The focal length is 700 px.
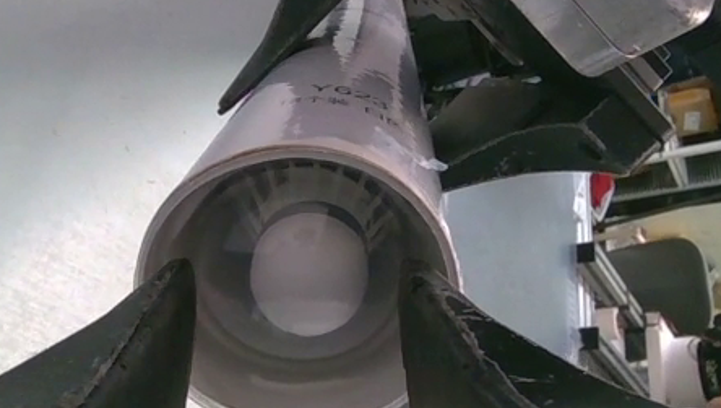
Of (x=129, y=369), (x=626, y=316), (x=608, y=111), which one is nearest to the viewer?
(x=129, y=369)

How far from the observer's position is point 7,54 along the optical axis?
289 mm

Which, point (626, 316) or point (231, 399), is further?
point (626, 316)

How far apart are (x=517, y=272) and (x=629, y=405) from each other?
0.705m

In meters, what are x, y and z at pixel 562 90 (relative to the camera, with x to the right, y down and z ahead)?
(0.057, -0.033, 0.205)

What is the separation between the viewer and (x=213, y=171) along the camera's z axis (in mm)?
135

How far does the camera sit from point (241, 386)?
0.512 feet

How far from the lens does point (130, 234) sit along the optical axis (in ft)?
1.087

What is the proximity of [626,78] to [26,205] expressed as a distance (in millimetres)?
236

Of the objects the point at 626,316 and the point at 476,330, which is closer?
the point at 476,330

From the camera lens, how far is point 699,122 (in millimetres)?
4337

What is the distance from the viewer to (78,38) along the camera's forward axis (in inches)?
12.72

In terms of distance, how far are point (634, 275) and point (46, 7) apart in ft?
6.723

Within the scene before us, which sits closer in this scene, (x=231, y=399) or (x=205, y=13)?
(x=231, y=399)

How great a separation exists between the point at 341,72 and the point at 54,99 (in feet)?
0.593

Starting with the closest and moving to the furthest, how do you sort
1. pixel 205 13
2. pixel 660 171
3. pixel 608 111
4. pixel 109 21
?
1. pixel 608 111
2. pixel 109 21
3. pixel 205 13
4. pixel 660 171

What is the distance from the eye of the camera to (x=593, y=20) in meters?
0.122

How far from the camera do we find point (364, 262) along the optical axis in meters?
0.149

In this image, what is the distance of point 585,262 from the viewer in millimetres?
965

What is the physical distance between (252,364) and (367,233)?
0.041m

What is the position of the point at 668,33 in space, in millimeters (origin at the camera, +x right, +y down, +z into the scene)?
(50, -28, 118)

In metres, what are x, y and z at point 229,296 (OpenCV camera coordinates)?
(-0.030, 0.021, 0.156)

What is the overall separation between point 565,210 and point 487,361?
0.913m
